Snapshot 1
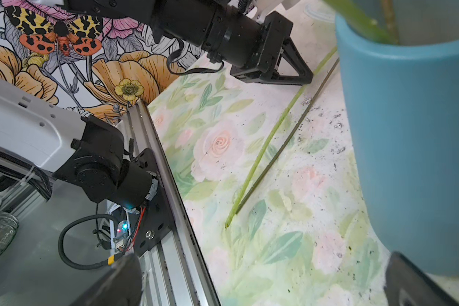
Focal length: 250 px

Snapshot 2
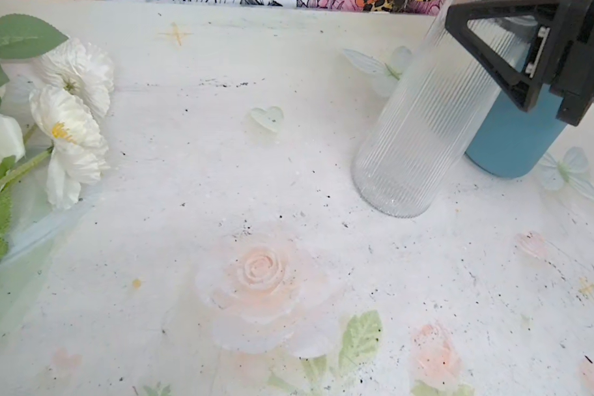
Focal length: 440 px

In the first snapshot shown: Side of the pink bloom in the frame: right.
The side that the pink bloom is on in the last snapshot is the right.
